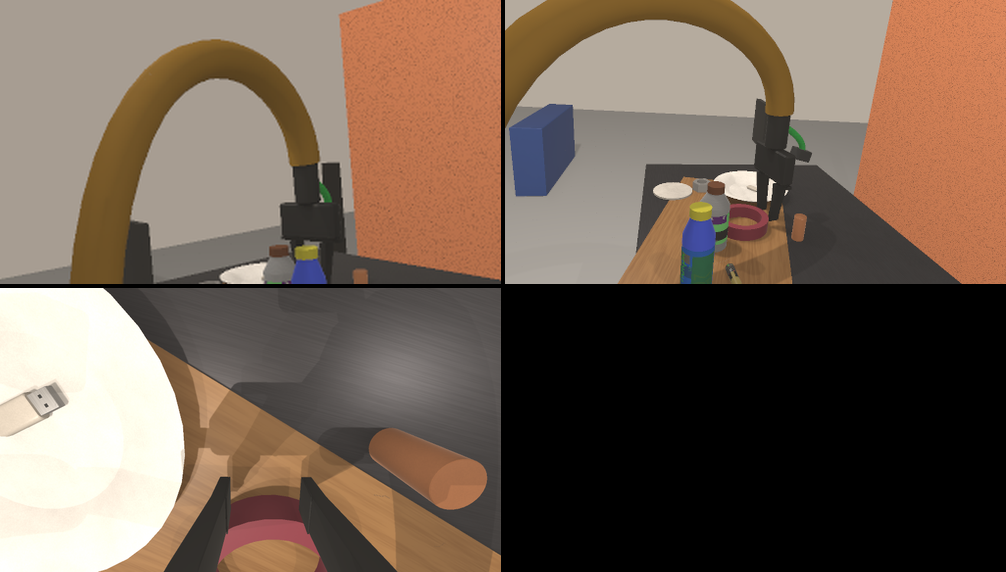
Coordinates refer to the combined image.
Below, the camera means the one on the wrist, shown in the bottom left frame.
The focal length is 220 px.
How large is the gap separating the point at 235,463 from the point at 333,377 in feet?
0.26

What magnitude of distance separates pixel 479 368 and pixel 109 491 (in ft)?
0.76

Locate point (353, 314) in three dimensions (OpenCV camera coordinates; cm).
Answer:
(5.5, -6.2, 11.6)

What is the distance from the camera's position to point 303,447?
5.29 inches

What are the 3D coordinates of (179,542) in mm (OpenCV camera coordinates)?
(-50, 80, 153)

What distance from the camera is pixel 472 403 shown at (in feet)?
0.43

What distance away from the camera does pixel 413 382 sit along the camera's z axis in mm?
126

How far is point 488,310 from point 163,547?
24.3 centimetres

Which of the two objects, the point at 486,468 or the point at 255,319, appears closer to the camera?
the point at 255,319

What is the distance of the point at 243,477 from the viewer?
0.14m

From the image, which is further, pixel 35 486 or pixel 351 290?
pixel 35 486

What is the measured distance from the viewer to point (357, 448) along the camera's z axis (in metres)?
0.14

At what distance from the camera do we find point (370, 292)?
11.3 centimetres

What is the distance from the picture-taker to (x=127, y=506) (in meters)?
0.13

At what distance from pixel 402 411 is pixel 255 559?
14.0 cm

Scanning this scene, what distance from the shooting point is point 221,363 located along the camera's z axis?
0.400ft
